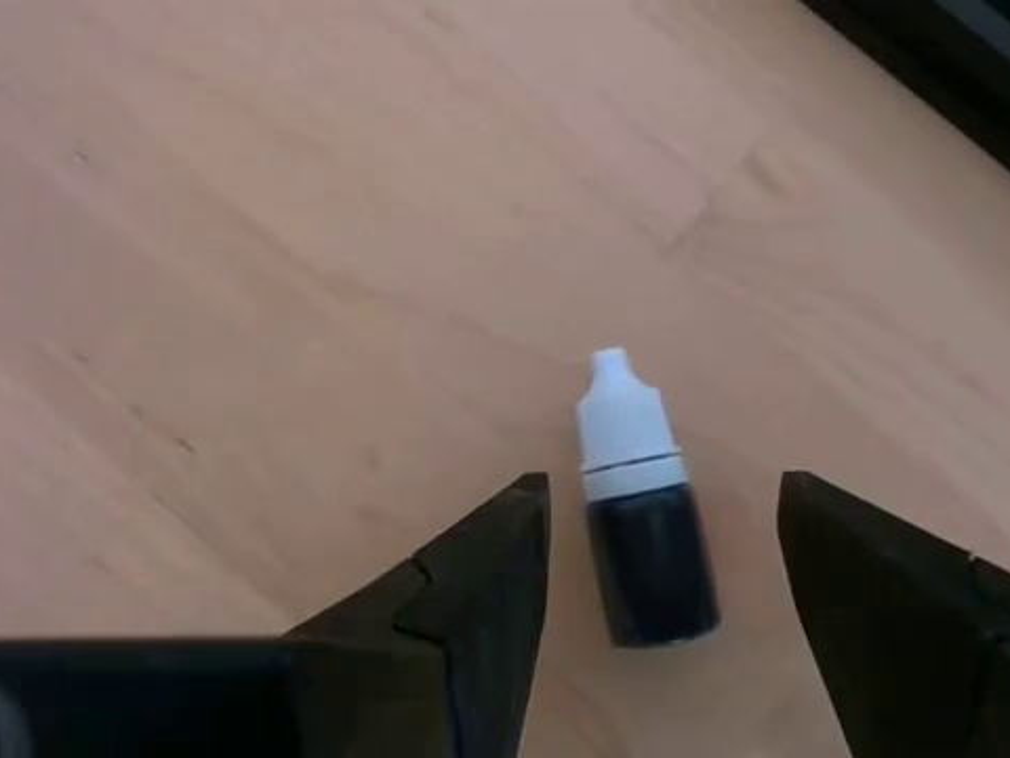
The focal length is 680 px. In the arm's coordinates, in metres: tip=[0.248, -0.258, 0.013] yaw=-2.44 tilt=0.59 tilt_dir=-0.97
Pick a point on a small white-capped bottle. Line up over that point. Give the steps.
Small white-capped bottle: at (640, 512)
Going straight down, the gripper lands at: (658, 499)
Error right in the image: about -0.003 m
Error up in the image: about -0.002 m
Image right, in the arm's axes = (cos(yaw), sin(yaw)) = (cos(-2.44), sin(-2.44)) = (-0.764, -0.645)
Image up, in the arm's axes = (-sin(yaw), cos(yaw)) = (0.645, -0.764)
Move = error right * image right + error up * image up = -0.003 * (-0.764, -0.645) + (-0.002) * (0.645, -0.764) = (0.001, 0.003) m
Goal = tip + move = (0.248, -0.258) + (0.001, 0.003) = (0.249, -0.255) m
Distance to move = sqrt(0.001^2 + 0.003^2) = 0.003 m
Lined up before moving (within 0.02 m)? 0.003 < 0.02, so yes
